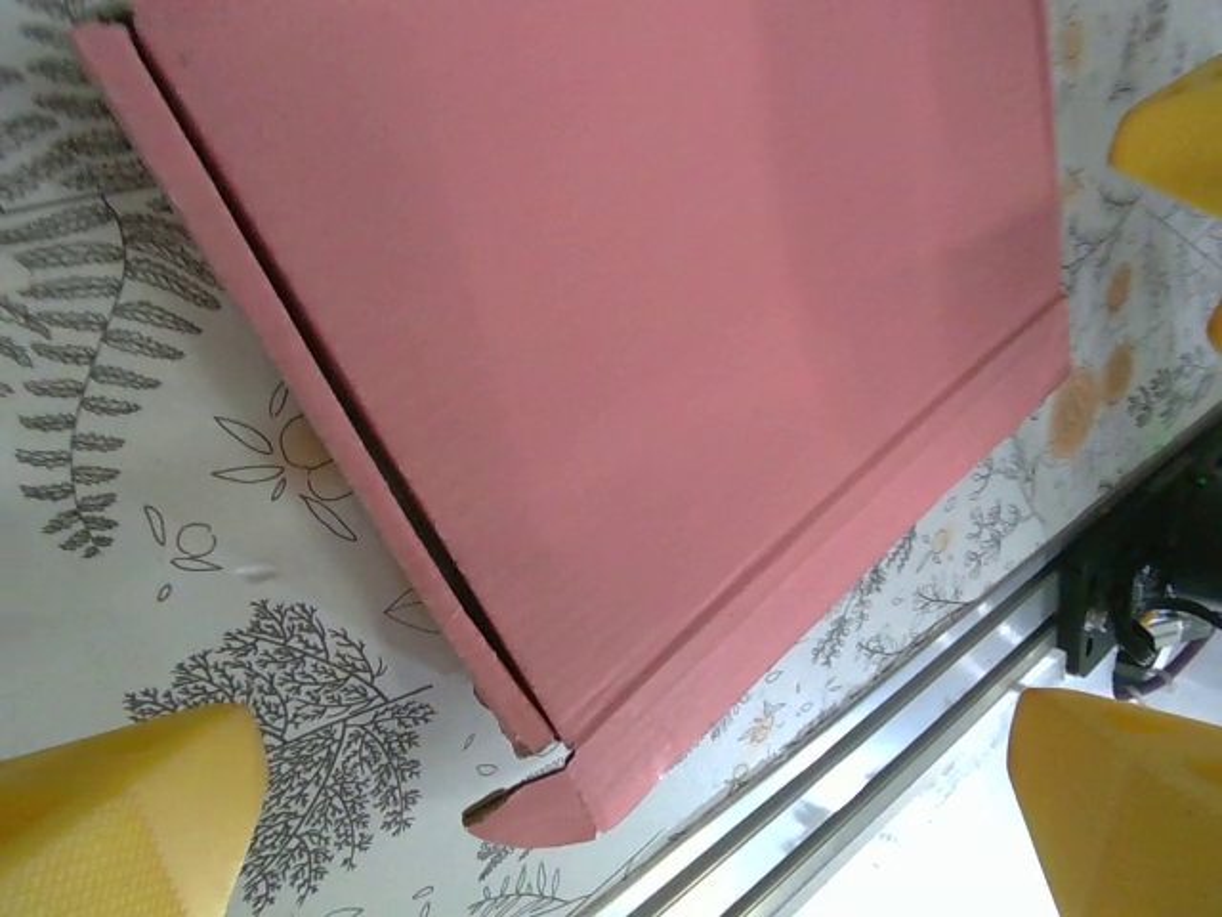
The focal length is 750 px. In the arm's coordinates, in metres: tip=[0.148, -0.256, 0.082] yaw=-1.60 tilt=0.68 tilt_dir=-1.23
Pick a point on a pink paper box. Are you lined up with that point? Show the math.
Pink paper box: pixel (646, 300)
Going straight down, the gripper lands at: (482, 620)
Offset right in the picture ≈ 0.036 m
Offset up in the picture ≈ 0.052 m
Picture right, in the arm's axes = (cos(yaw), sin(yaw)) = (cos(-1.60), sin(-1.60)) = (-0.029, -1.000)
Picture up, in the arm's axes = (-sin(yaw), cos(yaw)) = (1.000, -0.029)
Move = offset right · picture right + offset up · picture up = 0.036 · (-0.029, -1.000) + 0.052 · (1.000, -0.029) = (0.051, -0.038) m
New position = tip + move = (0.148, -0.256) + (0.051, -0.038) = (0.199, -0.294) m
Length of the move = √(0.051² + (-0.038)²) = 0.064 m
Lined up (within 0.02 m)? 0.064 ≥ 0.02, so no
